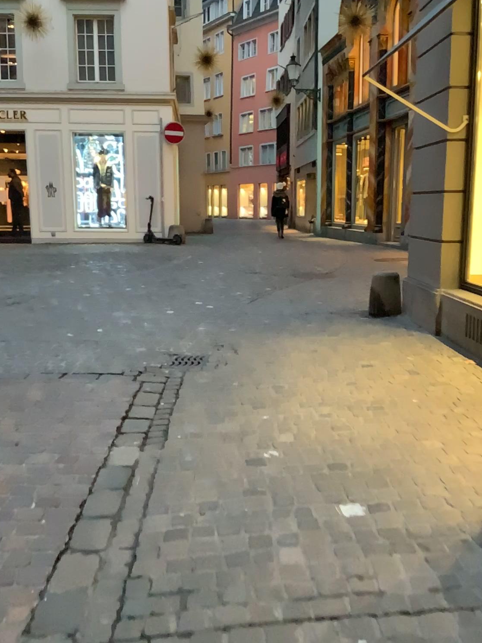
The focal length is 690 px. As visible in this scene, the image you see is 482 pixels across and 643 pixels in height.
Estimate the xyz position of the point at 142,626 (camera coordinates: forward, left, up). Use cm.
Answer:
(202, 28, -88)

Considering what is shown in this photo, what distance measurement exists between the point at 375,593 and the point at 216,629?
1.62ft

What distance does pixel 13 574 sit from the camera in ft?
7.51

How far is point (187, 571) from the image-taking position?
7.50 ft

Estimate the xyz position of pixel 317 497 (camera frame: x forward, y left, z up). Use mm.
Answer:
(2771, -306, -703)

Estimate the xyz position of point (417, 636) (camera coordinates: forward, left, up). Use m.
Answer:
(1.90, -0.48, -0.86)

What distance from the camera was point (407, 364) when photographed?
15.4 feet

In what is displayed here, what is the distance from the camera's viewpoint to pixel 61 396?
417 centimetres

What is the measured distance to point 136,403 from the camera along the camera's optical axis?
4.06 metres

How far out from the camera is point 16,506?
275 cm

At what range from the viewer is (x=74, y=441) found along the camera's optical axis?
11.3ft

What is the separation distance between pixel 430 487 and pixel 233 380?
1.87 metres

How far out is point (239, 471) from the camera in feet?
10.0

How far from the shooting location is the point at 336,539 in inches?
95.9

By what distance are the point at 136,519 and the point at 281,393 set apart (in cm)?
167
